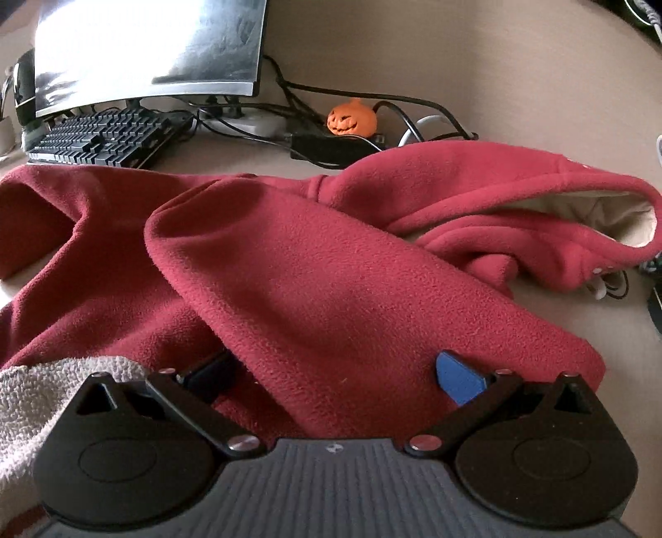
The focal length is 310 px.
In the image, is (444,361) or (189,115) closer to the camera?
(444,361)

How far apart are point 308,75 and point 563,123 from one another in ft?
1.08

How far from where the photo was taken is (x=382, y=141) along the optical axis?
0.34 metres

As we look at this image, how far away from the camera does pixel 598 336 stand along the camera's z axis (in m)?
0.19

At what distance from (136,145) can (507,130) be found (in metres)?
0.46

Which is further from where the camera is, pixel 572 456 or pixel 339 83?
pixel 339 83

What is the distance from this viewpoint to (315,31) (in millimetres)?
306

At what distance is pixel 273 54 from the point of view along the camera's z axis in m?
0.34

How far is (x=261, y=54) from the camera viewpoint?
25.0 centimetres

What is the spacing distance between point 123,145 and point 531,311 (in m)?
0.49

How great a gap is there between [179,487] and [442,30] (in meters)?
0.41

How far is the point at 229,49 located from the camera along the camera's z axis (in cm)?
25.2

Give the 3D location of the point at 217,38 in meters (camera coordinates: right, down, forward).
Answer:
(-0.131, -0.264, 0.245)

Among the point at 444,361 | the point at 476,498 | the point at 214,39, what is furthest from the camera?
the point at 214,39

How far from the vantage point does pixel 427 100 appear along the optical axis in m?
0.32

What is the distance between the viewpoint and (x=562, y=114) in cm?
24.5

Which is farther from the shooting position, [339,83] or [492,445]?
[339,83]

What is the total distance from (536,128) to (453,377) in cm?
33.1

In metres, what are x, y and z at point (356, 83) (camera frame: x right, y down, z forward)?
(0.025, -0.247, 0.337)

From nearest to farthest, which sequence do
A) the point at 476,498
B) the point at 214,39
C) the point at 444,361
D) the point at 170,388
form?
the point at 476,498 < the point at 170,388 < the point at 444,361 < the point at 214,39

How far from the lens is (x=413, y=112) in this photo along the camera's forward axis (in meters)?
0.32

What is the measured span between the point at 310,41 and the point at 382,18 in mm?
102

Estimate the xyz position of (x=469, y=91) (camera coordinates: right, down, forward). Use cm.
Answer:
(15.5, -21.7, 28.7)
